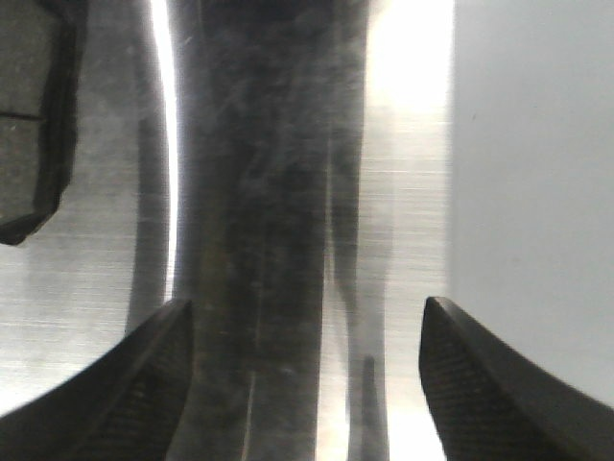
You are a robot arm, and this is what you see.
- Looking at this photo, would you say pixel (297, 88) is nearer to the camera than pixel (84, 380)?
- No.
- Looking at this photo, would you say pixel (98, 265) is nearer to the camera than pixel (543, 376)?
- No.
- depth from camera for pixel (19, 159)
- ~21.3 centimetres.
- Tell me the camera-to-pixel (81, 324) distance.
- ~23.2 centimetres.
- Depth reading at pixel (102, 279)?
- ~23.1 centimetres.
